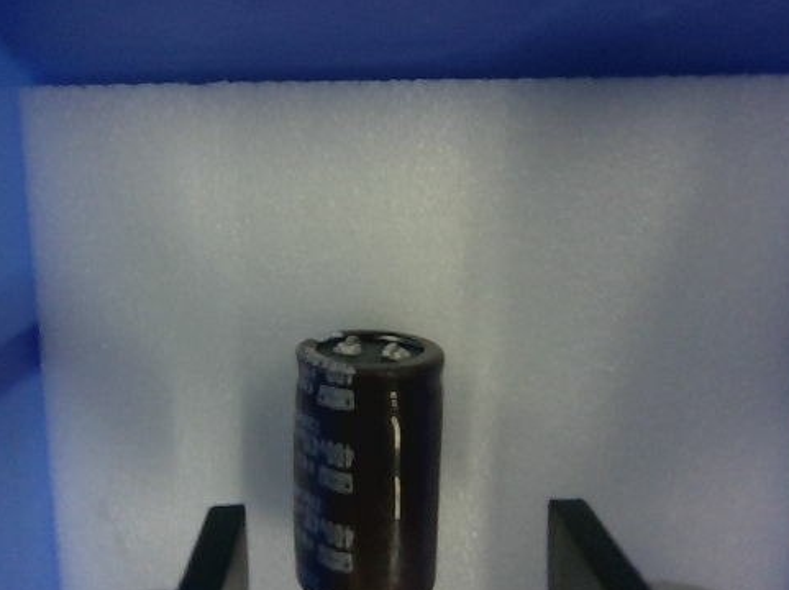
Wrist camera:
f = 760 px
Question: For pointing straight at the capacitor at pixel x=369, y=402, is the needed shift up or down in the camera frame?
Answer: up

Question: For pointing straight at the white foam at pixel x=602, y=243, is the needed shift up or down in the camera frame?
Answer: up

Question: Is the white foam leftwards compared to the claw? (yes/no)
Answer: no

Question: What's the depth of the white foam in this frame? Measure in cm. Leave out the unit.
Answer: 18.4

Question: How far to the left or right of where the gripper is pointing is the capacitor? Measure in cm. Leave out the unit. Count right as positive.
Answer: -0.6

